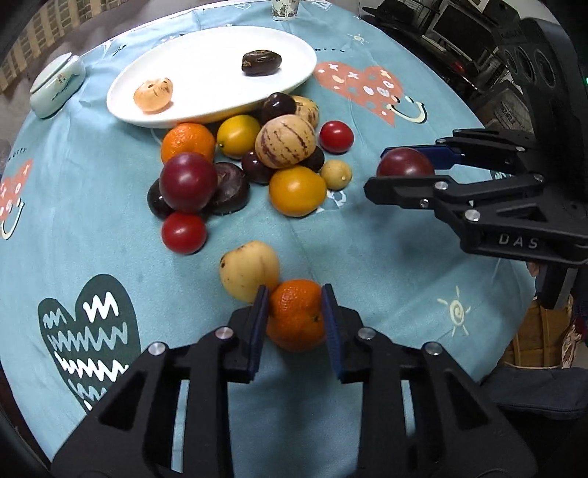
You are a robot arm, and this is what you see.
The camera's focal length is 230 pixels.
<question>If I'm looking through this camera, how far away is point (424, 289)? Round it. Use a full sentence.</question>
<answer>The scene depth at point (424, 289) is 17 cm.</answer>
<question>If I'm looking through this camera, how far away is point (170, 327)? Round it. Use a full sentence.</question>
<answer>The scene depth at point (170, 327) is 13 cm.</answer>
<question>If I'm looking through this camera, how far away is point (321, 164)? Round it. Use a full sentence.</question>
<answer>The scene depth at point (321, 164) is 18 cm.</answer>
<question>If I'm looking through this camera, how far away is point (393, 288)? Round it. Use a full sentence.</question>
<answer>The scene depth at point (393, 288) is 16 cm.</answer>
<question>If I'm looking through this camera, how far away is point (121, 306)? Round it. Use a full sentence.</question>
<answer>The scene depth at point (121, 306) is 13 cm.</answer>
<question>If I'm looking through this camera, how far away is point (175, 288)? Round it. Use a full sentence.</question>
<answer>The scene depth at point (175, 288) is 14 cm.</answer>
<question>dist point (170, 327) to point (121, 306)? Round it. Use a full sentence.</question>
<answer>The direct distance between point (170, 327) and point (121, 306) works out to 5 cm.</answer>
